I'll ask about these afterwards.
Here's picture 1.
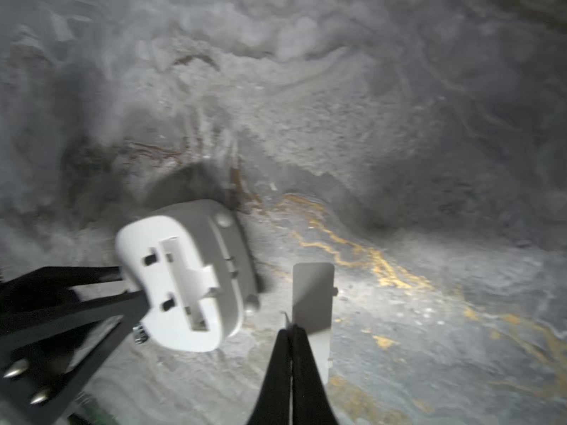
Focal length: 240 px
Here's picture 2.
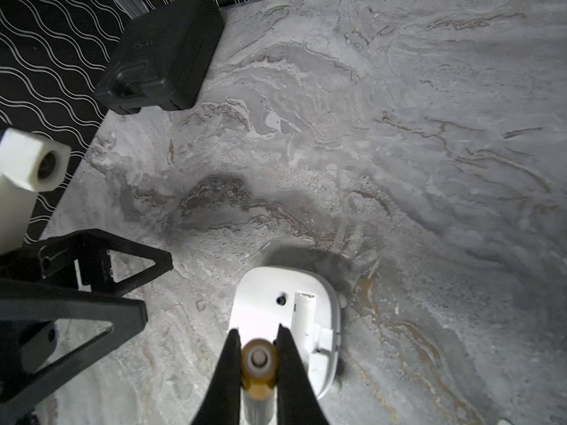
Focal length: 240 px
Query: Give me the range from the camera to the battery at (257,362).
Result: Roughly 7.5 cm
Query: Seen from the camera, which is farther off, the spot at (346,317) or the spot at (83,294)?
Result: The spot at (346,317)
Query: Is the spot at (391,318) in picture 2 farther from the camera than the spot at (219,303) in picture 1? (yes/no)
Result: Yes
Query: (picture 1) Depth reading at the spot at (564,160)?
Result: Roughly 8.7 cm
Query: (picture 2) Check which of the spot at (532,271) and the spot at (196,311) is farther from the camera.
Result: The spot at (196,311)
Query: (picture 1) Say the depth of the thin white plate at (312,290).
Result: Roughly 9.0 cm
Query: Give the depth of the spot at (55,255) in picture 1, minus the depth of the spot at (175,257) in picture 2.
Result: 5.4 cm
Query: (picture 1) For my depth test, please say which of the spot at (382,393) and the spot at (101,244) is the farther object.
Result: The spot at (101,244)
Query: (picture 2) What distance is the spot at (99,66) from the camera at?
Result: Roughly 53.9 cm
